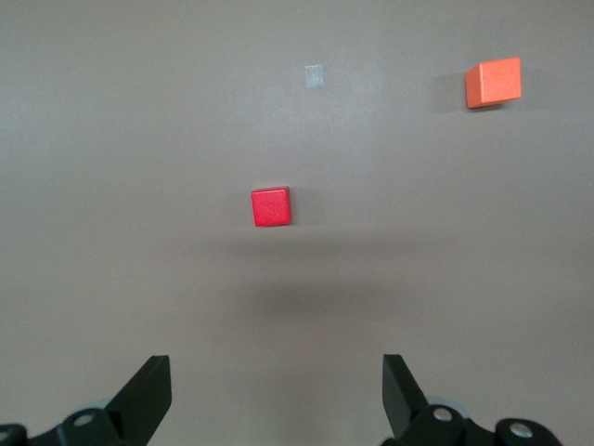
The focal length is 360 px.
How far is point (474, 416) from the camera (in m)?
0.582
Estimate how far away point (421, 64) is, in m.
0.497
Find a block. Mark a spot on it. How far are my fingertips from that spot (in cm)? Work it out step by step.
Where the fingertips would meet: pixel (277, 363), depth ≈ 16.4 cm
Block: pixel (494, 83), depth ≈ 45.3 cm
Ahead = object depth − fingertip depth = 45.3 − 16.4 = 28.9 cm
Right of the fingertips ≈ 25.7 cm
Down from the fingertips ≈ -24.5 cm
Distance = √(ahead² + right² + down²) = √(28.9² + 25.7² + (-24.5)²) = 45.8 cm
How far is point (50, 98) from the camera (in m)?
0.540
